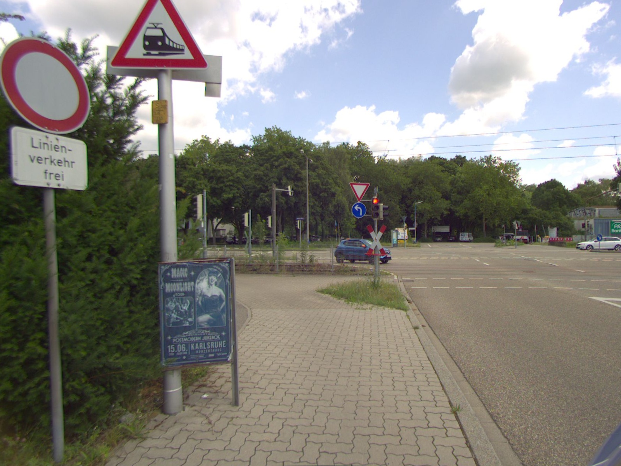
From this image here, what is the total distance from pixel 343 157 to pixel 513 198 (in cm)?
3300

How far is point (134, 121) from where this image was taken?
3.55m

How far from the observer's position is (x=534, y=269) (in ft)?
57.8

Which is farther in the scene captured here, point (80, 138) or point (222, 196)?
point (222, 196)

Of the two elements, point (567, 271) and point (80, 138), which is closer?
point (80, 138)

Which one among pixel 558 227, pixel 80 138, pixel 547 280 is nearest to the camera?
pixel 80 138

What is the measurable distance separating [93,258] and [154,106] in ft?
4.36

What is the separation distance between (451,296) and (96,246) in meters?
8.73

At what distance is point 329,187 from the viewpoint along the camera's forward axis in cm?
5840

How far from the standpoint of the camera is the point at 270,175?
174 ft

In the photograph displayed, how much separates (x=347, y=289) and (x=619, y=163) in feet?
168

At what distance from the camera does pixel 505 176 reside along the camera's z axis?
74.4 metres

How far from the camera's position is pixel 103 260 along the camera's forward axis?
10.9 ft

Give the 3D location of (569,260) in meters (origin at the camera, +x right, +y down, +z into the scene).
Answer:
(15.70, 1.59, 22.74)

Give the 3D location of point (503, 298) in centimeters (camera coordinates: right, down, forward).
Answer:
(468, 153, 916)

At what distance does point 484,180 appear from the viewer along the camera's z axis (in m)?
74.1

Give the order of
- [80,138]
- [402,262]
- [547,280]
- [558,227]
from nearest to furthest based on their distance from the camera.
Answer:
1. [80,138]
2. [547,280]
3. [402,262]
4. [558,227]

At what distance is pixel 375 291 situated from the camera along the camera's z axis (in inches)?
362

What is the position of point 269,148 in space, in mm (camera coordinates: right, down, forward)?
(-6643, -13243, 63333)

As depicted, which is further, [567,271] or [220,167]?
[220,167]

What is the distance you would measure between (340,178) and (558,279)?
54.9 metres

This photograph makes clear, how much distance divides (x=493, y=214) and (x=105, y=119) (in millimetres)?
83939

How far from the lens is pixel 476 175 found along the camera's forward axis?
77.1m
